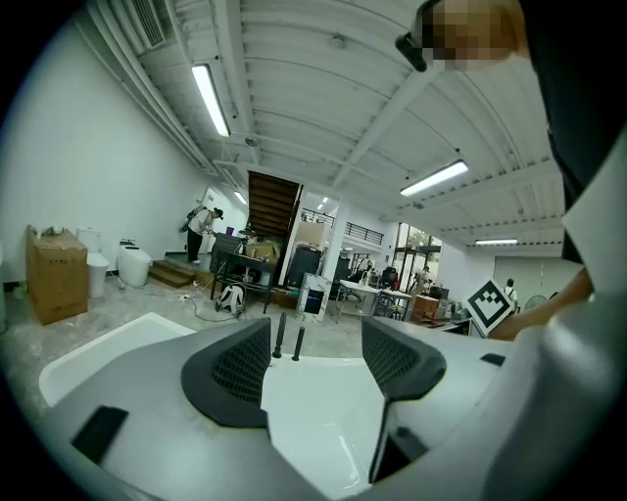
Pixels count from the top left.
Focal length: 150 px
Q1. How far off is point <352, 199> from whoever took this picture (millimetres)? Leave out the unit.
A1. 3248

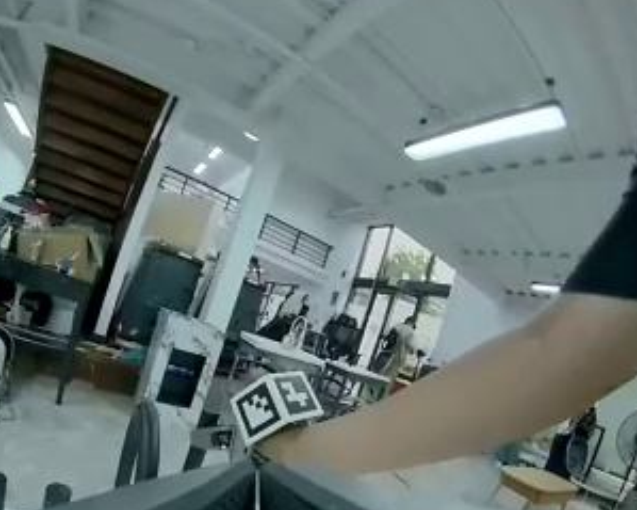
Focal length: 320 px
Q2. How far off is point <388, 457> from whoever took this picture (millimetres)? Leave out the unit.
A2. 284

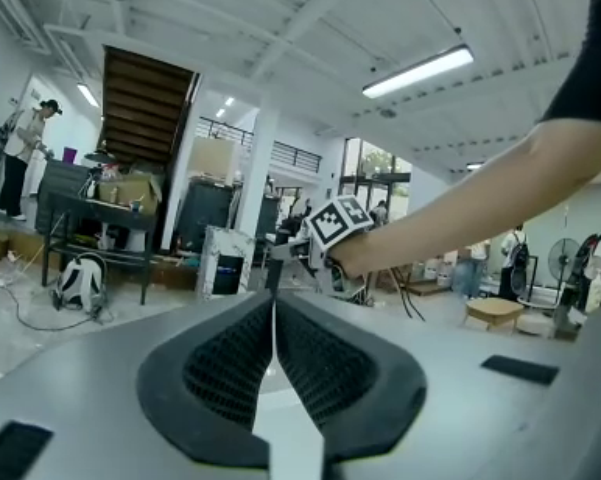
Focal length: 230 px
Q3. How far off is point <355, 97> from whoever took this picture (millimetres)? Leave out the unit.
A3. 2949

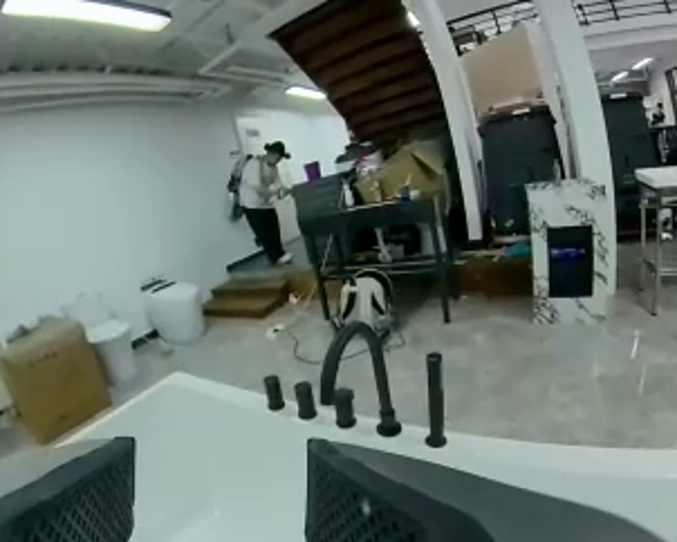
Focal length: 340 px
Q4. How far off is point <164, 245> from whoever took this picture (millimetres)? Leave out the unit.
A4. 3324

